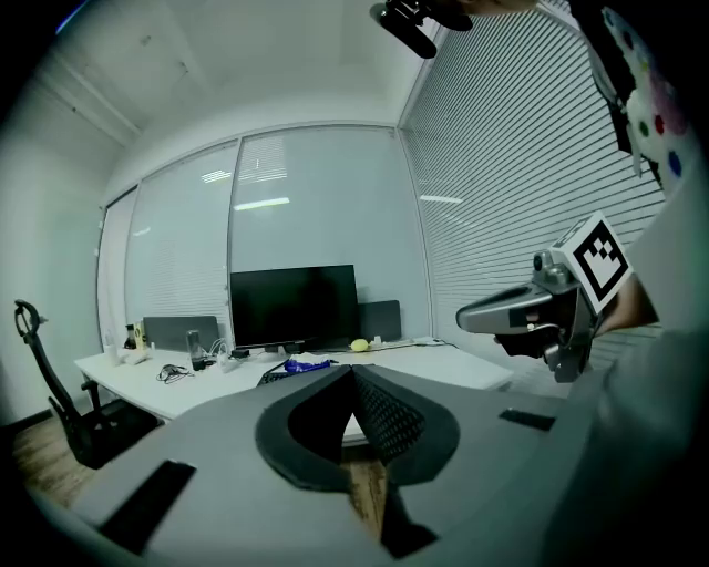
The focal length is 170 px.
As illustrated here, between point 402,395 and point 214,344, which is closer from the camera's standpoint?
point 402,395

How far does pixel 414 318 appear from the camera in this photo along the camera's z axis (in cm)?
100.5

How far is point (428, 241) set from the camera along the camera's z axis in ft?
3.394

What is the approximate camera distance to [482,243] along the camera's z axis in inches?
23.17

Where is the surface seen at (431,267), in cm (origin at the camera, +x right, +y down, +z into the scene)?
(51.1, -9.8, 102.0)

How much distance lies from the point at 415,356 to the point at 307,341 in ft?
1.697

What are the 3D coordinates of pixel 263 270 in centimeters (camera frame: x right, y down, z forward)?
(-43.0, -5.7, 74.4)

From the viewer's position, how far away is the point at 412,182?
3.536 feet

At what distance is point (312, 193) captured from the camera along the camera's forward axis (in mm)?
1010

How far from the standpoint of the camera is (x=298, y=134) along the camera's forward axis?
104.0cm

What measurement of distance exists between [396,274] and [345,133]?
3.917 feet

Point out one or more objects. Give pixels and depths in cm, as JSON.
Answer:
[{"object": "keyboard", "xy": [277, 374], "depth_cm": 56.1}, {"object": "black monitor", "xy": [294, 306], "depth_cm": 76.5}]

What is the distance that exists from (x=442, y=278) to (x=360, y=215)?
0.641 m

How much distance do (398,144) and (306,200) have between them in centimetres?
90.4

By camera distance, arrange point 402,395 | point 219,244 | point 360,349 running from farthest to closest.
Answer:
point 219,244
point 360,349
point 402,395

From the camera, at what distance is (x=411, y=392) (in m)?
0.066

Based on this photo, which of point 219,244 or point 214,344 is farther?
point 219,244

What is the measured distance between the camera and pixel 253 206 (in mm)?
971
